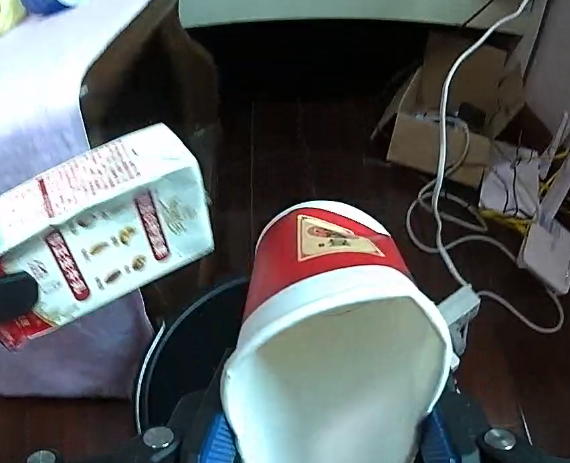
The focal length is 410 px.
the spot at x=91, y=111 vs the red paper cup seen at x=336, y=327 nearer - The red paper cup seen at x=336, y=327.
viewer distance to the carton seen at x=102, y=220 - 0.146 m.
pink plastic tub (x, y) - Not visible.
